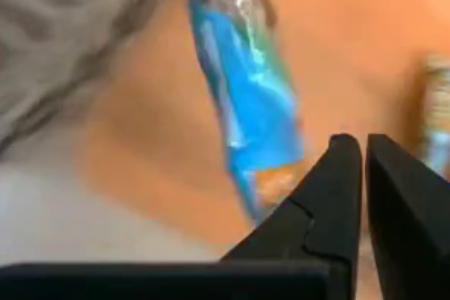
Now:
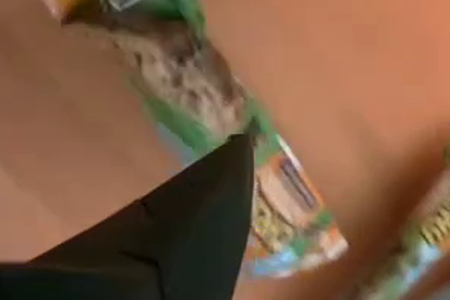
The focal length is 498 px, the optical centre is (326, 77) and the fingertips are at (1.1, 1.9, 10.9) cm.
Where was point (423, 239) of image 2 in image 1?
[433, 129]
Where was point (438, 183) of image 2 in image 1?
[428, 90]
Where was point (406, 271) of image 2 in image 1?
[434, 152]
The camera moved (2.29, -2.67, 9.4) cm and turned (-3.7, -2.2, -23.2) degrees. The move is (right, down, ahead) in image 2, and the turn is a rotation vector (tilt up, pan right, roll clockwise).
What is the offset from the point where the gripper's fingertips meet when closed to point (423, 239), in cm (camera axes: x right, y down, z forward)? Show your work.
In image 1: (433, 129)
Lens distortion: small
Corrected for the turn = (433, 129) rotated by (3.7, 2.2, 23.2) degrees = (429, 140)
Shift in y = 140 - 239 = -99 px
Pixels from centre = 140 - 77 = 63 px
Depth = (focal length × move down - pixels from centre × move ahead) / shift = (498 × (-2.67) - 63 × 9.4) / (-99) = (-1329.66 - 592.2) / (-99) = -1921.86 / (-99) = 19.4 cm
Right of the camera = (x - centre x) × depth / focal length = (423 - 326) × 19.4 / 498 = 3.8 cm
Down from the camera = (y - centre y) × depth / focal length = (239 - 77) × 19.4 / 498 = 6.3 cm
Offset = (right, down, depth) - fingertips = (3.8, 6.3, 19.4) - (1.1, 1.9, 10.9) = (2.7, 4.4, 8.5) cm
Would closing now pinch that exact spot? no
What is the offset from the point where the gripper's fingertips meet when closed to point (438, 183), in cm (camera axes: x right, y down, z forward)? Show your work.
In image 1: (428, 90)
Lens distortion: small
Corrected for the turn = (428, 90) rotated by (3.7, 2.2, 23.2) degrees = (440, 102)
Shift in y = 102 - 183 = -81 px
Pixels from centre = 102 - 77 = 25 px
Depth = (focal length × move down - pixels from centre × move ahead) / shift = (498 × (-2.67) - 25 × 9.4) / (-81) = (-1329.66 - 235) / (-81) = -1564.66 / (-81) = 19.3 cm
Right of the camera = (x - centre x) × depth / focal length = (438 - 326) × 19.3 / 498 = 4.3 cm
Down from the camera = (y - centre y) × depth / focal length = (183 - 77) × 19.3 / 498 = 4.1 cm
Offset = (right, down, depth) - fingertips = (4.3, 4.1, 19.3) - (1.1, 1.9, 10.9) = (3.2, 2.2, 8.4) cm
Would closing now pinch that exact spot? no
